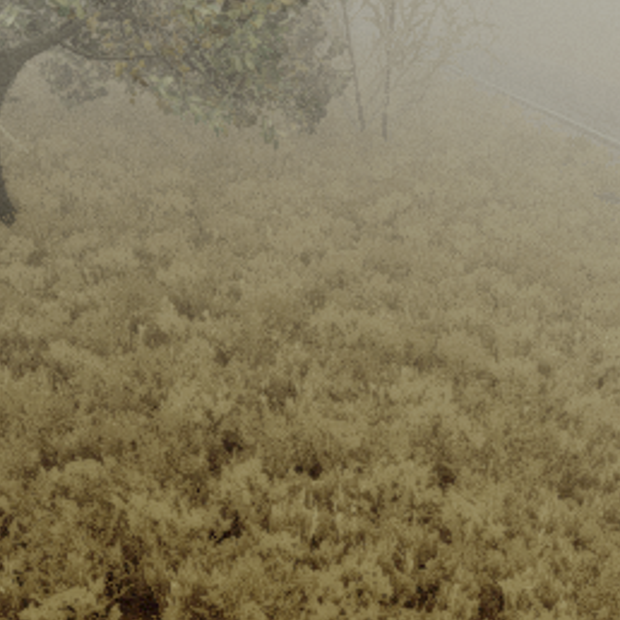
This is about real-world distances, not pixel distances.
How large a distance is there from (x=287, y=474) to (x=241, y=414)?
853 mm

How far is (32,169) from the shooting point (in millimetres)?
14188

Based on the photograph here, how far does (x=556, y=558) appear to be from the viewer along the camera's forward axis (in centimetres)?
534

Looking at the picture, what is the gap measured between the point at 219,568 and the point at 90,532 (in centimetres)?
108

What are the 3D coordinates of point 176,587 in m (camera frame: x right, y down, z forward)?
(-0.88, 1.88, 5.23)

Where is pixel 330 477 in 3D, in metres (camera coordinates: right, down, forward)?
(0.18, 1.39, 6.33)

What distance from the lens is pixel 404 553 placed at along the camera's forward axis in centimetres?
575

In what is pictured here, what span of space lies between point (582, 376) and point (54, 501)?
5272 mm

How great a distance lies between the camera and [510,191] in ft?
51.0

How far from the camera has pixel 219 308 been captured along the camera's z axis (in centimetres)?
983

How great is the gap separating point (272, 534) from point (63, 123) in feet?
43.6

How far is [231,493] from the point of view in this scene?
19.6ft

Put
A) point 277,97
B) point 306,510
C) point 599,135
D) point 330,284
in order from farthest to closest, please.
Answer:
1. point 599,135
2. point 277,97
3. point 330,284
4. point 306,510

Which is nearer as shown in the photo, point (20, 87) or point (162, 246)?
point (162, 246)

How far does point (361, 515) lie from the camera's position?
6.14 metres

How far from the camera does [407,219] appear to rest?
42.8ft

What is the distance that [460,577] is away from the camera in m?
5.09

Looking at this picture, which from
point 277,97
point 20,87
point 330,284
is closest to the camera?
point 330,284

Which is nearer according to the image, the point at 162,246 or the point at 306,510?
the point at 306,510

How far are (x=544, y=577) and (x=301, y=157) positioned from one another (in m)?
12.9

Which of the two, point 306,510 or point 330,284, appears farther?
point 330,284
